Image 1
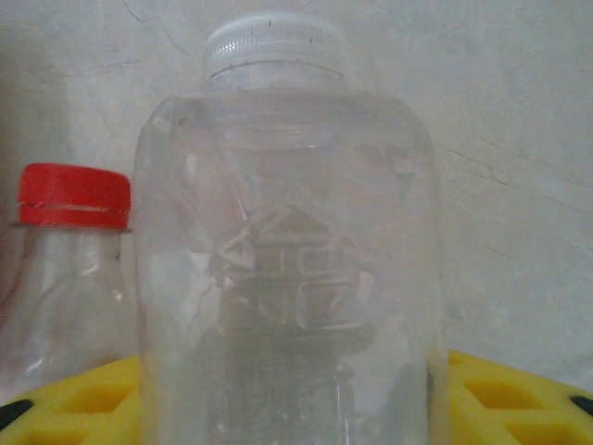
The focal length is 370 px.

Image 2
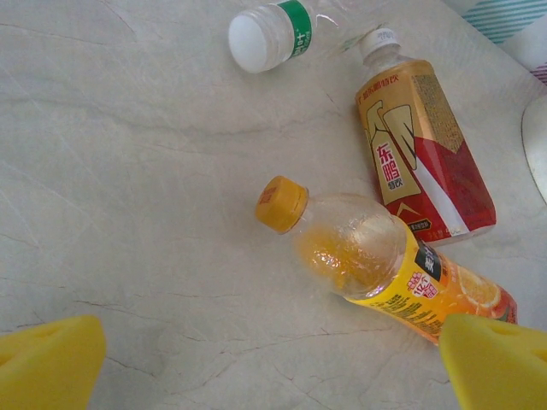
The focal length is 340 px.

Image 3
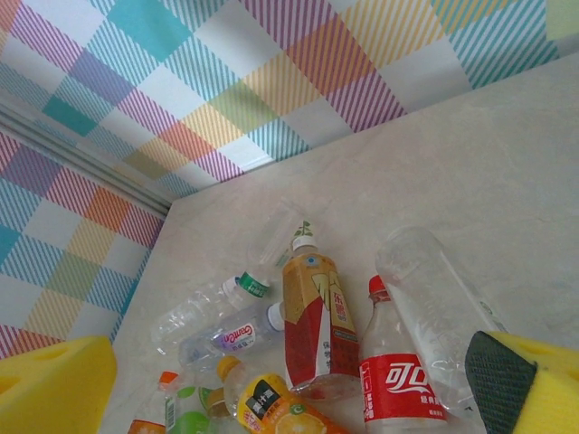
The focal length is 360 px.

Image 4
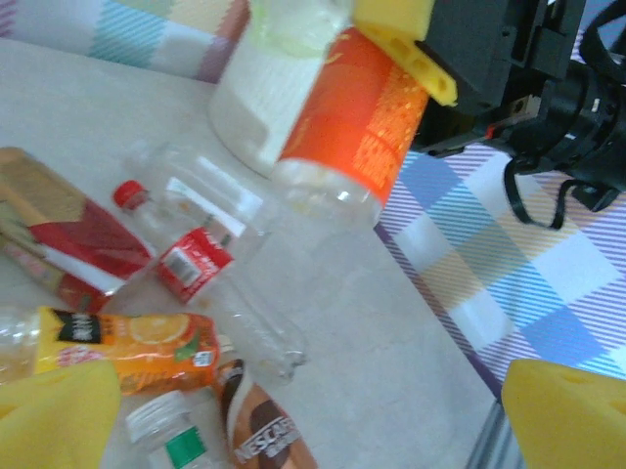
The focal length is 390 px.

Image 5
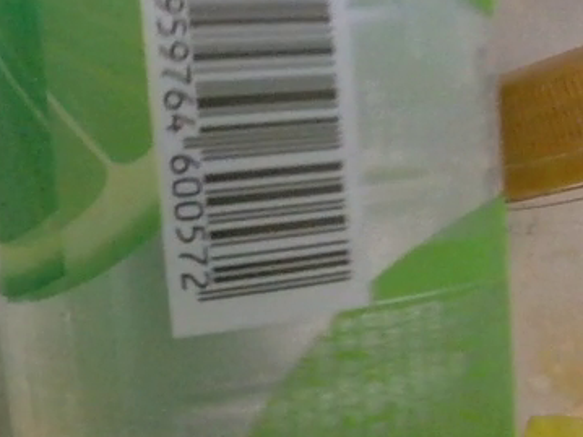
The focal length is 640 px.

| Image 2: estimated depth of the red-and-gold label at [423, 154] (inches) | 9.5 |
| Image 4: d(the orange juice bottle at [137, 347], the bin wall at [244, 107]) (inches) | 14.7 |
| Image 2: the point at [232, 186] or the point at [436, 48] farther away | point at [436, 48] |
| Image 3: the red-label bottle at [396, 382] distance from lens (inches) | 10.5 |
